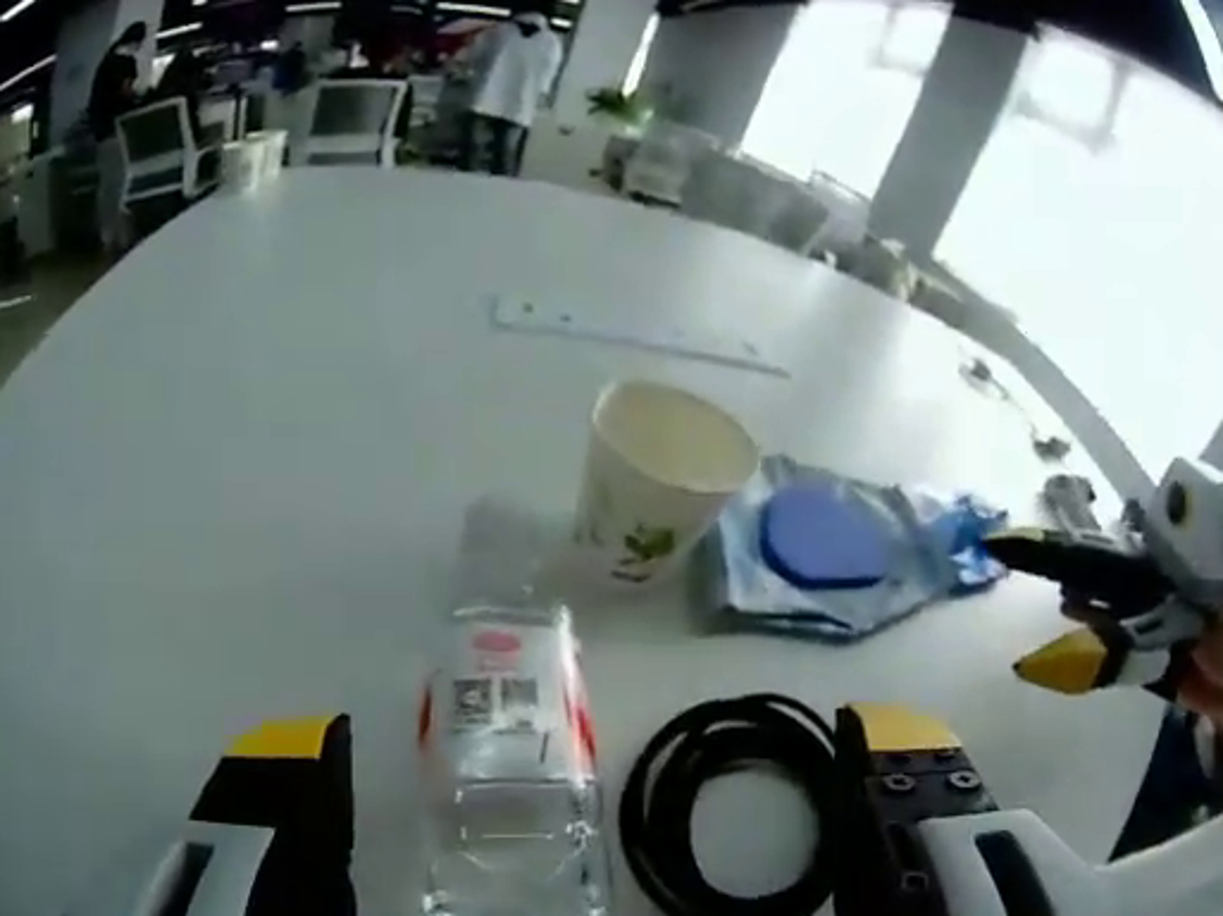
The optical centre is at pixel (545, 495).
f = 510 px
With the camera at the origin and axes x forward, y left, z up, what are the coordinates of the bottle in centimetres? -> (10.6, 1.7, -10.5)
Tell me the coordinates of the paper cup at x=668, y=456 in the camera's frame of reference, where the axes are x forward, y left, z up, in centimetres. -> (22.9, -4.1, 2.1)
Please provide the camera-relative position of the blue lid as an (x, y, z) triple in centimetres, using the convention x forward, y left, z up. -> (28.4, -15.0, -2.3)
